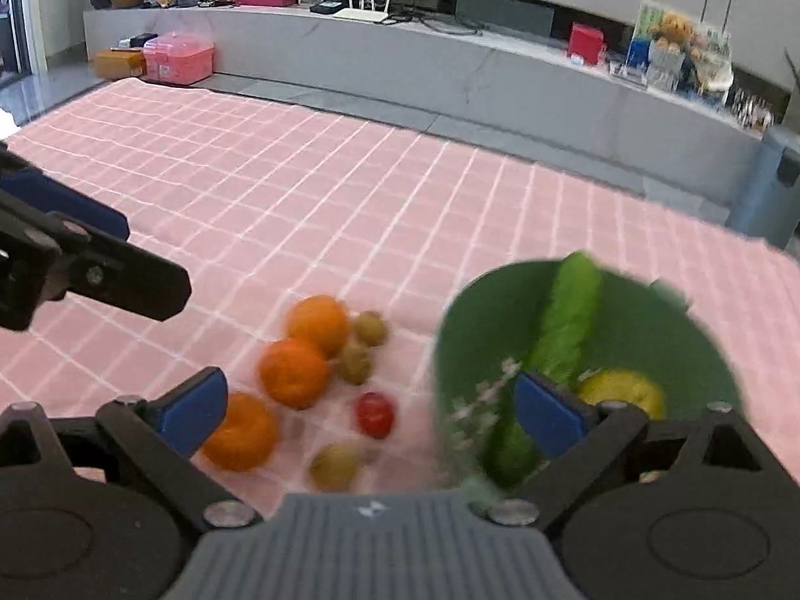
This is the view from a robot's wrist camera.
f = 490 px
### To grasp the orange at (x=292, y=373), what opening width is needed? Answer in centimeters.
4 cm

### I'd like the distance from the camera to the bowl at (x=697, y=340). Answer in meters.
0.26 m

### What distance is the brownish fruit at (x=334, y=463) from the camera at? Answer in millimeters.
250 mm

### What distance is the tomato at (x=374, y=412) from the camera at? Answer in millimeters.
280 mm

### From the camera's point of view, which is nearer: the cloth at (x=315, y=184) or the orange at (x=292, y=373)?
the orange

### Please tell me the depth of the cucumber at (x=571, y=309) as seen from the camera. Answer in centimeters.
27 cm

